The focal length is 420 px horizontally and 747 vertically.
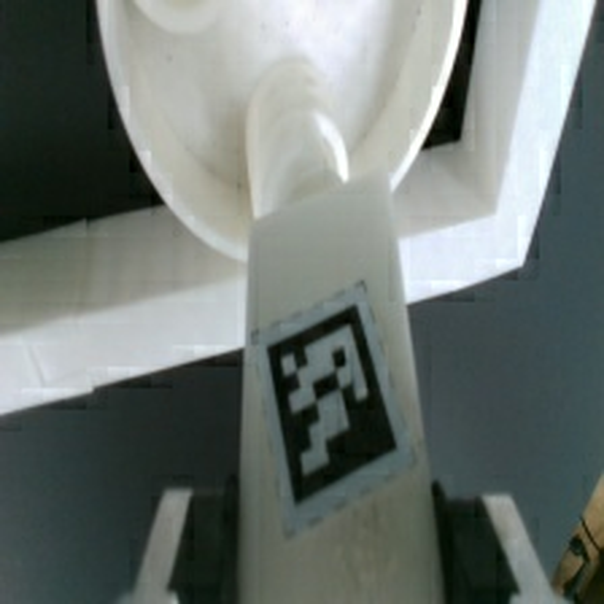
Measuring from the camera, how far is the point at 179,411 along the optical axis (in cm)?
21.1

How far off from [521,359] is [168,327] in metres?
0.208

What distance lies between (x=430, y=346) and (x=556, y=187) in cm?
7.5

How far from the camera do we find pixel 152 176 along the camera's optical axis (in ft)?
0.414

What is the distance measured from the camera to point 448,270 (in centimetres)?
17.1

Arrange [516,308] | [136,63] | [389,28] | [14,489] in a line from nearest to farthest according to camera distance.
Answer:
[136,63], [389,28], [14,489], [516,308]

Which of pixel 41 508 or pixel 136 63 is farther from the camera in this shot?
pixel 41 508

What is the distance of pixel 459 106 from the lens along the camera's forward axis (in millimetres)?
177

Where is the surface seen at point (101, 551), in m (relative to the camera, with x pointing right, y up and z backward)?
(-0.116, -0.081, -0.241)

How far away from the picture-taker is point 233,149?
0.495ft

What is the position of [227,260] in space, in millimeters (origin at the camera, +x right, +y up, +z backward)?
(-28, 8, -153)

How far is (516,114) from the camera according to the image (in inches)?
5.86

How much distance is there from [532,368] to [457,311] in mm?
71

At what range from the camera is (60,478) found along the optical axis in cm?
21.2

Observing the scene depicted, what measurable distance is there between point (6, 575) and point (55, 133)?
0.541ft

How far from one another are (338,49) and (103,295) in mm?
93

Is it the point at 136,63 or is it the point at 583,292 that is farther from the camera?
the point at 583,292

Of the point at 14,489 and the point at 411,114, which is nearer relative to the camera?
the point at 411,114

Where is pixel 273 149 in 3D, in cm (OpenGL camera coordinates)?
(-0.8, 2.0, -10.5)

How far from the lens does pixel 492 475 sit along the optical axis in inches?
12.03

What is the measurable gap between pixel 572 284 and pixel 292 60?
18.5 centimetres

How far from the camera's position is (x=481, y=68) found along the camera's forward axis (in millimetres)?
165

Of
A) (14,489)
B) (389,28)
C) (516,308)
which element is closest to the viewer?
(389,28)
